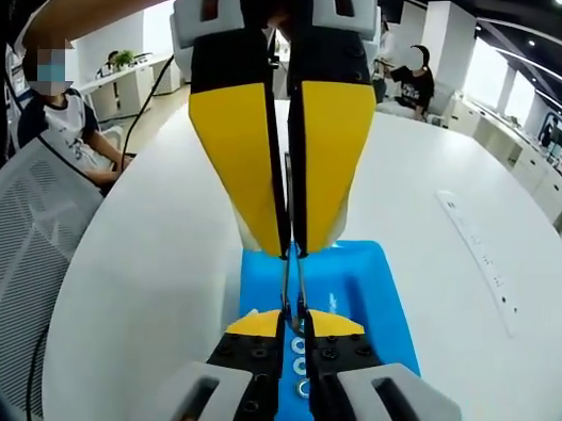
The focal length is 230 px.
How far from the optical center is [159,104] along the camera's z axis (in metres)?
2.854

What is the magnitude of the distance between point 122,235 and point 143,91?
3354 mm

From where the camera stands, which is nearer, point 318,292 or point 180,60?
point 180,60

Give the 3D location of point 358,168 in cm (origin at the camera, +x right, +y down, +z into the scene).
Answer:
(13.8, -7.4, 38.0)

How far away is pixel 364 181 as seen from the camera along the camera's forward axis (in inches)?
13.86

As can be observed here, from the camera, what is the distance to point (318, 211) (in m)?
0.061

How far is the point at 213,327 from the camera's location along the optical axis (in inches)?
6.92

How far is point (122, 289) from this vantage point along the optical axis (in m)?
0.188

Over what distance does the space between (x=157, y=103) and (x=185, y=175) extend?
3.567 metres

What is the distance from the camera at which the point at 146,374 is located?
13.1 centimetres

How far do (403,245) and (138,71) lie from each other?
3483 millimetres

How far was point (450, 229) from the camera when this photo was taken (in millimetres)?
280

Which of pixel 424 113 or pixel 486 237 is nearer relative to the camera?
pixel 486 237

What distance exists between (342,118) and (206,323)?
0.640 ft

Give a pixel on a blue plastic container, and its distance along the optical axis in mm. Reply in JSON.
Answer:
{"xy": [382, 296], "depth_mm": 176}

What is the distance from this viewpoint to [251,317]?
0.320 feet

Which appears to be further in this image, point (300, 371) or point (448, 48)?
point (448, 48)

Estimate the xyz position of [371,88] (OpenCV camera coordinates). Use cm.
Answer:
(2.5, -3.5, 5.4)
